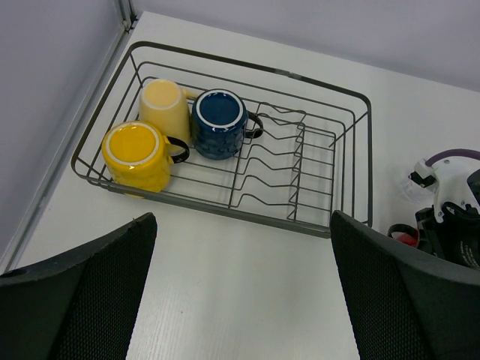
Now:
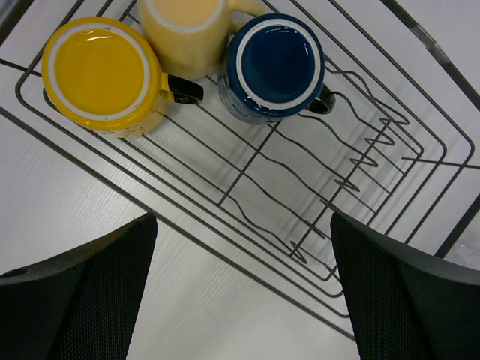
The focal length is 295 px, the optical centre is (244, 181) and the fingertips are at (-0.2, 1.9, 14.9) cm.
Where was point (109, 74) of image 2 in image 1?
[137, 142]
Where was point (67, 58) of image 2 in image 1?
[114, 142]
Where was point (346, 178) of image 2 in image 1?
[299, 167]
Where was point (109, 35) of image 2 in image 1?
[131, 126]
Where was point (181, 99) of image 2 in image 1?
[177, 160]
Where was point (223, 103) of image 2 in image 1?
[203, 155]
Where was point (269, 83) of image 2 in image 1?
[218, 117]
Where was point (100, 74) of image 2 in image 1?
[132, 144]
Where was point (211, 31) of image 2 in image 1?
[180, 108]
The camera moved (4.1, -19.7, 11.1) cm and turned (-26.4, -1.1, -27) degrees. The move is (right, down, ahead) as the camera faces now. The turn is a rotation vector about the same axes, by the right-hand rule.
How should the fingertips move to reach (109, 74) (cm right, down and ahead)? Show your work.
Match in image 1: (137, 142)
Lens distortion: small
Corrected for the turn = (137, 142) rotated by (26.4, 1.1, 27) degrees = (191, -70)
Disparity in y = -70 − 74 = -144 px
Pixels from centre = -70 − 181 = -251 px
Depth = (focal length × move down − pixels from centre × move ahead) ÷ disparity = (295 × (-19.7) − (-251) × 11.1) ÷ (-144) = (-5811.5 − (-2786.1)) ÷ (-144) = -3025.4 ÷ (-144) = 21.0 cm
Right of the camera = (x − centre x) × depth ÷ focal length = (109 − 244) × 21.0 ÷ 295 = -9.6 cm
Down from the camera = (y − centre y) × depth ÷ focal length = (74 − 181) × 21.0 ÷ 295 = -7.6 cm
Offset = (right, down, depth) − fingertips = (-9.6, -7.6, 21.0) − (-0.2, 1.9, 14.9) = (-9.4, -9.5, 6.1) cm
Would closing now pinch that exact spot? no
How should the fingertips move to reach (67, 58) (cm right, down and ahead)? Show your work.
Match in image 1: (114, 142)
Lens distortion: small
Corrected for the turn = (114, 142) rotated by (26.4, 1.1, 27) degrees = (165, -85)
Disparity in y = -85 − 58 = -143 px
Pixels from centre = -85 − 181 = -266 px
Depth = (focal length × move down − pixels from centre × move ahead) ÷ disparity = (295 × (-19.7) − (-266) × 11.1) ÷ (-143) = (-5811.5 − (-2952.6)) ÷ (-143) = -2858.9 ÷ (-143) = 20.0 cm
Right of the camera ≈ -12.1 cm
Down from the camera ≈ -8.5 cm
Offset = (right, down, depth) − fingertips = (-12.1, -8.5, 20.0) − (-0.2, 1.9, 14.9) = (-11.9, -10.4, 5.1) cm
Would closing now pinch that exact spot? no
